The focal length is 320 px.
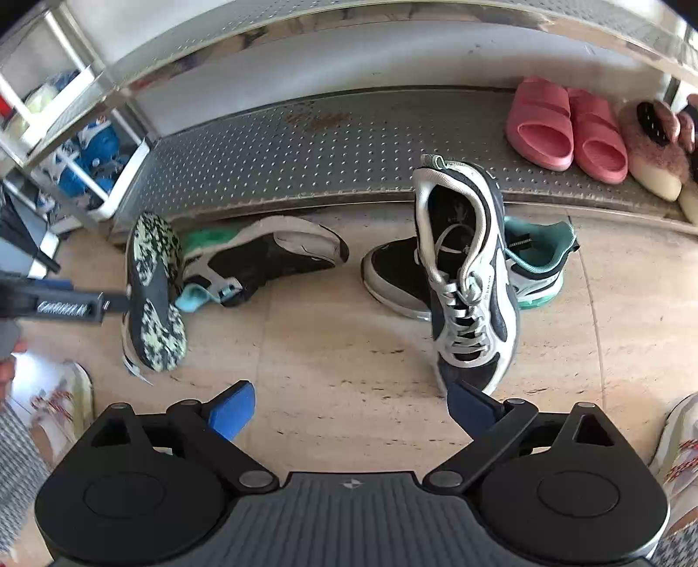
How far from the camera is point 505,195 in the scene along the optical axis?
0.380m

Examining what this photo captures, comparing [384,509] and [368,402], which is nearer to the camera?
[384,509]

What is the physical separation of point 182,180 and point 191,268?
24.1 centimetres

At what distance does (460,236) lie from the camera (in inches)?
9.67

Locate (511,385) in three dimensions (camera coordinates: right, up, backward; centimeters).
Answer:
(17.9, -9.5, -33.2)

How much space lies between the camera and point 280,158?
0.479 m

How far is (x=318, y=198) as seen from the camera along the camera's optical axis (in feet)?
1.406

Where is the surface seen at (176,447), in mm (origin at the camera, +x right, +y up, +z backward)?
(-50, -40, -74)

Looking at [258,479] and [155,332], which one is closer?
[258,479]

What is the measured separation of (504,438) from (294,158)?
0.501 meters

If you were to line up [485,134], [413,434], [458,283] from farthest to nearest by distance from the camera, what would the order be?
[485,134]
[413,434]
[458,283]

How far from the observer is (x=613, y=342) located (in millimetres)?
321

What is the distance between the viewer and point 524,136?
37.1cm

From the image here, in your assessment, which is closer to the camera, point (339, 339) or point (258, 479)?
point (258, 479)

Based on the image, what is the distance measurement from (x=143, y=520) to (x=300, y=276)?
0.406 m

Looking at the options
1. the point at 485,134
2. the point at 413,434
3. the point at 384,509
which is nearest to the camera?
the point at 384,509

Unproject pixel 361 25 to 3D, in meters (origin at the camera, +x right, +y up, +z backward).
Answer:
(0.011, 0.470, -0.396)

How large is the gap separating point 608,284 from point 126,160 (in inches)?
37.89

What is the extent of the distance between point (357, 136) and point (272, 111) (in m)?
0.222

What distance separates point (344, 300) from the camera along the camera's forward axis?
411 mm

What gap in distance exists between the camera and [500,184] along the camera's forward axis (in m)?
0.384

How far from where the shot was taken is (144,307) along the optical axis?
36.9 centimetres

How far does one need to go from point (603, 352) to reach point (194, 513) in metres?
0.443
